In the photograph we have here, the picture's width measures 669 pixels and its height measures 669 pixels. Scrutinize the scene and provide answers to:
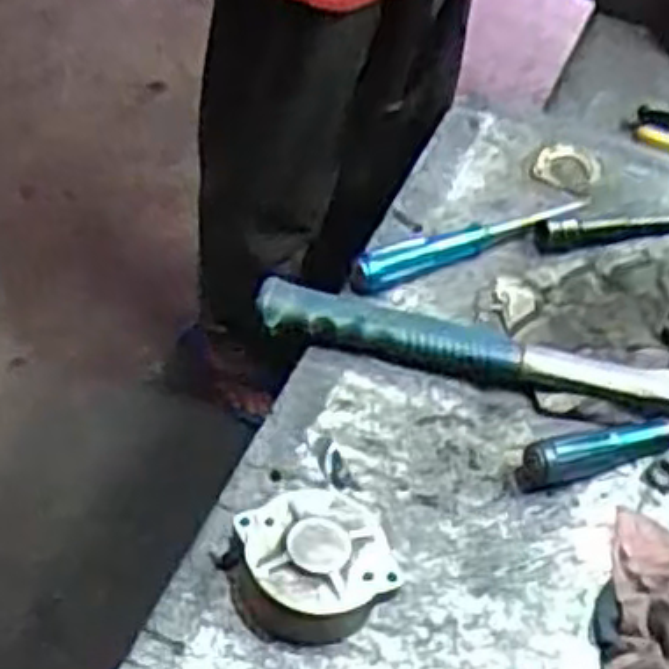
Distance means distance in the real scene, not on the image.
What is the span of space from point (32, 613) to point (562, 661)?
1060mm

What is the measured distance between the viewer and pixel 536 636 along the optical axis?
2.158 ft

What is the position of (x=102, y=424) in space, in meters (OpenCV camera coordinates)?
(-0.339, 0.131, 1.629)

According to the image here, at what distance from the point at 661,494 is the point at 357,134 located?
28.81 inches

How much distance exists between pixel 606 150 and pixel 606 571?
41.1 centimetres

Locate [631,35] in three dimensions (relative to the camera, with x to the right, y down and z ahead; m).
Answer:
(0.273, -0.275, 1.112)

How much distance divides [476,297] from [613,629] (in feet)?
0.842

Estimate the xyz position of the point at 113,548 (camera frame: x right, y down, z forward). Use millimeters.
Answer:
(-315, 305, 1577)

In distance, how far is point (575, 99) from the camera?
40.24 inches

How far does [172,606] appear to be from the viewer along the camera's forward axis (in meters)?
0.634

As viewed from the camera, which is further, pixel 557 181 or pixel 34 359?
pixel 34 359

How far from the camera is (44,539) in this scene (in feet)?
5.171

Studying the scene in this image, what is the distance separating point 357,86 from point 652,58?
0.336m

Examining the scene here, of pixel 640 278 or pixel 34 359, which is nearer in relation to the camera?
pixel 640 278

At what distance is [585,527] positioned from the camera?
711 millimetres

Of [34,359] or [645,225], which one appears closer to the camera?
[645,225]

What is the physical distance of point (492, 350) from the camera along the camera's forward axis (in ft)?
2.515

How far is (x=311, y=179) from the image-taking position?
1.431 metres

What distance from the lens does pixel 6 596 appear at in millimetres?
1540

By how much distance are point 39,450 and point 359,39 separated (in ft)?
2.475

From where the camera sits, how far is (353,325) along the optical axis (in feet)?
2.515
